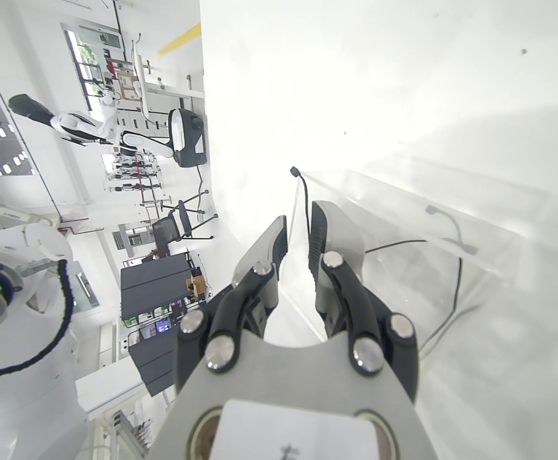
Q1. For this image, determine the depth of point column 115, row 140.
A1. 86.0 inches

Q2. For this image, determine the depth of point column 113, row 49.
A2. 172.4 inches

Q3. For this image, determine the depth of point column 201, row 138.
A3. 99.3 inches

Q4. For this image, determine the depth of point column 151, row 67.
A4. 142.6 inches

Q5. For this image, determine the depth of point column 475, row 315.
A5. 3.6 inches

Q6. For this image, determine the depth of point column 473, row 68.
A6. 3.1 inches

